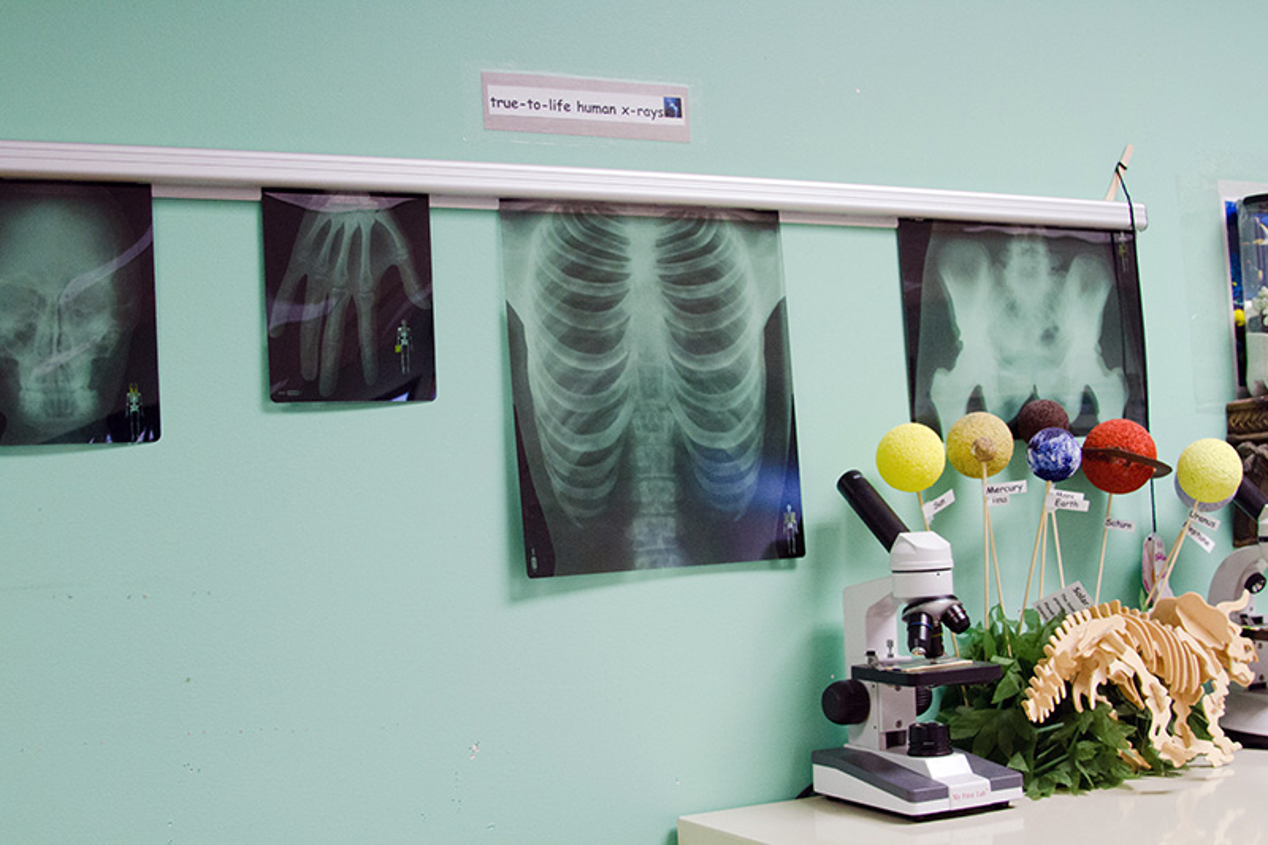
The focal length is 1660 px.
Input: Looking at this photo, is the microscope at [904, 682] farther from the camera than the planet model on stick at [1200, 490]? Answer yes or no.
Output: no
Input: How far from the camera would you say the wooden stick at [985, 549] is?
Output: Around 1.87 metres.
Input: Tell me if point [920, 582] is beyond 4.1 metres from the camera. Answer yes or no.
Output: no
Input: distance camera the wooden dinosaur skeleton model at [1151, 669]
Output: Looks like 1.72 metres.
Input: Tell me the distance between the camera and point [683, 148].
Output: About 1.81 metres from the camera.
Input: I want to know how far point [214, 558] is from the camera.
Output: It's 1.60 metres away.
Input: In this picture, how far from the camera is point [80, 13]?
Output: About 1.61 metres.
